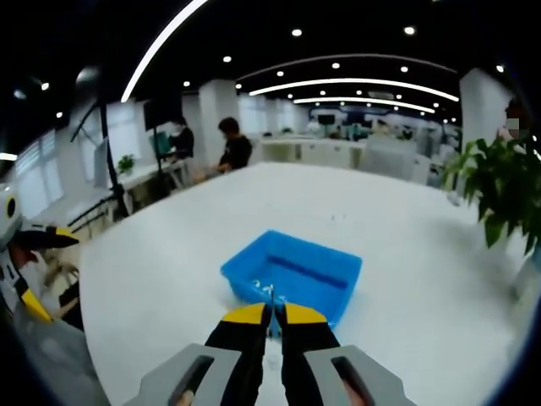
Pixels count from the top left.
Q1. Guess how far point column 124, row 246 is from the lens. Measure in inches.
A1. 15in

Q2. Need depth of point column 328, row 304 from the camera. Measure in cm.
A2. 22cm

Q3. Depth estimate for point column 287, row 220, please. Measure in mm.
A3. 455mm

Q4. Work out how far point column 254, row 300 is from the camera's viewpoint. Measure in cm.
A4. 22cm

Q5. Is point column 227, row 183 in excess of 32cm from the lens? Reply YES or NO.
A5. YES

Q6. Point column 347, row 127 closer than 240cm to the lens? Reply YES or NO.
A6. NO

